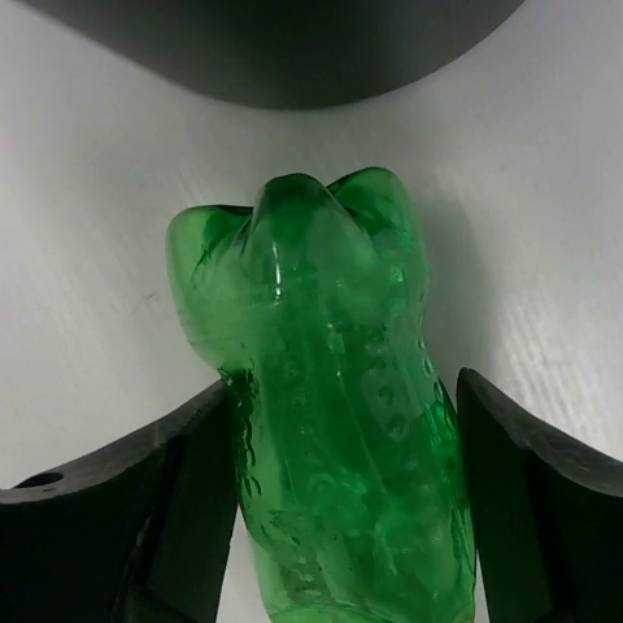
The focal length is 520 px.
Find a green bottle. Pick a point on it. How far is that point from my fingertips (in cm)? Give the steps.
Where the fingertips would meet: pixel (357, 381), depth ≈ 14.9 cm
Green bottle: pixel (301, 288), depth ≈ 9.9 cm
Forward = object depth − fingertip depth = 9.9 − 14.9 = -5.0 cm
Right of the fingertips ≈ -0.9 cm
Down from the fingertips ≈ -2.4 cm
Total distance = √(forward² + right² + down²) = √((-5.0)² + (-0.9)² + (-2.4)²) = 5.6 cm
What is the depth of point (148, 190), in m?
0.160
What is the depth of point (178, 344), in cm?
16.7
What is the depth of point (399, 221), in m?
0.110
